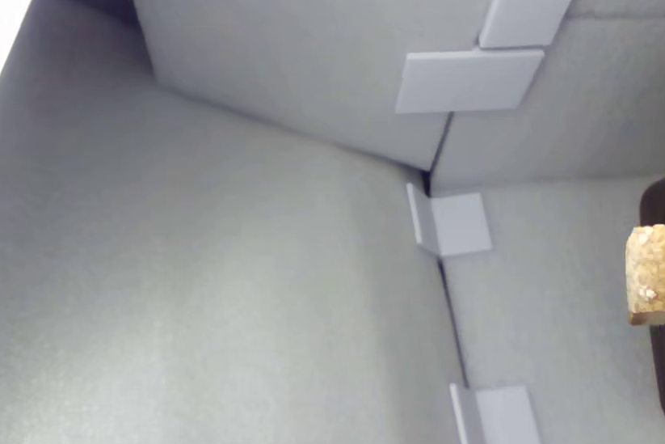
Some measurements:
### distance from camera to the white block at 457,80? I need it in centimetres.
57 centimetres

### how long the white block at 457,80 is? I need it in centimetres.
13 centimetres

